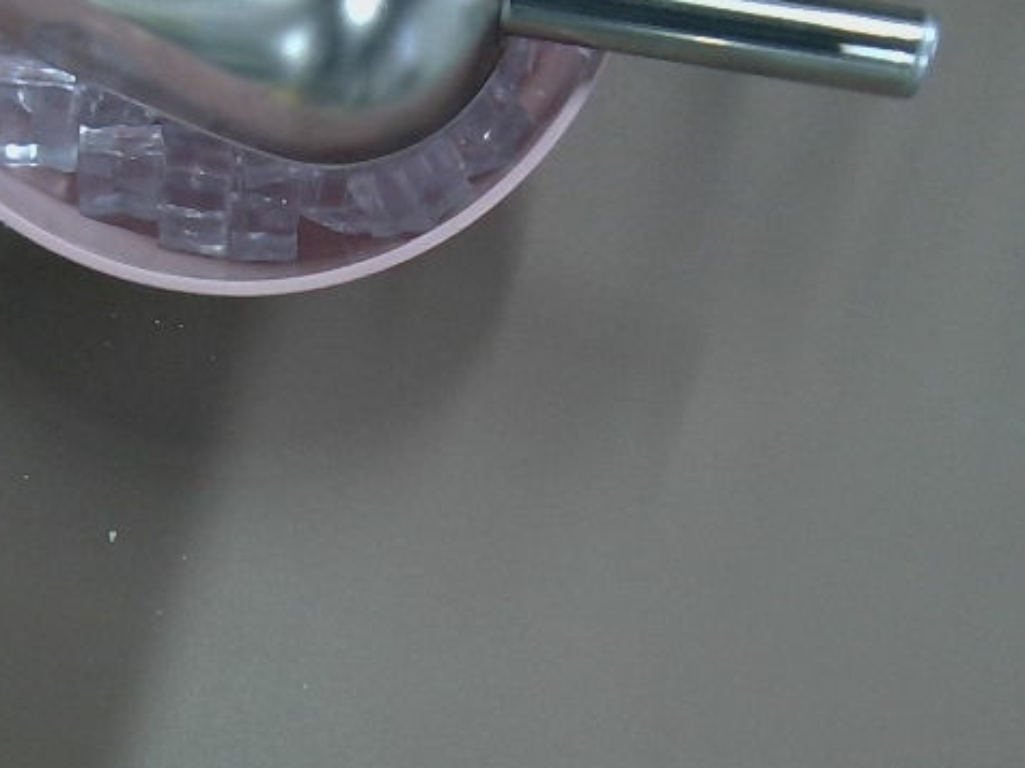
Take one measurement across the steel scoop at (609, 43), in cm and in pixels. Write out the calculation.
Physical size: about 22.2 cm
Endpoints: (20, 43), (935, 43)
Size in pixels = 935 - 20 = 915 px
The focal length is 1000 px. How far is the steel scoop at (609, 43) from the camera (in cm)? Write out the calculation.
Distance = focal length * physical size / size in pixels = 1000 * 22.2 / 915 = 24.3 cm
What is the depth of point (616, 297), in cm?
33.8
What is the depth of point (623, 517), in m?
0.341
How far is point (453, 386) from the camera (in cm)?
33.8
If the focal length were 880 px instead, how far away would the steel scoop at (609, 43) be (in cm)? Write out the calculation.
Distance = focal length * physical size / size in pixels = 880 * 22.2 / 915 = 21.4 cm
